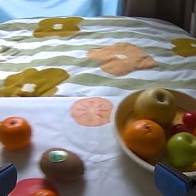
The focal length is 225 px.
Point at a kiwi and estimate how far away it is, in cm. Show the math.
Location: (61, 165)
Opposite edges: (40, 158), (83, 173)
Apparent size = √((83 − 40)² + (173 − 158)²) = 46 px
True size ≈ 6.1 cm
Depth = focal length × true size / apparent size = 225 × 6.1 / 46 = 29.8 cm
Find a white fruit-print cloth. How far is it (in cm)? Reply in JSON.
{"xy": [104, 185], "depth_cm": 30.3}
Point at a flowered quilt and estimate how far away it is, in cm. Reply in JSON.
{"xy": [58, 59], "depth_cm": 91.4}
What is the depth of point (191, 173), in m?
0.269
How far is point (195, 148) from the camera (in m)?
0.285
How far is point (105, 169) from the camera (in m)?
0.322
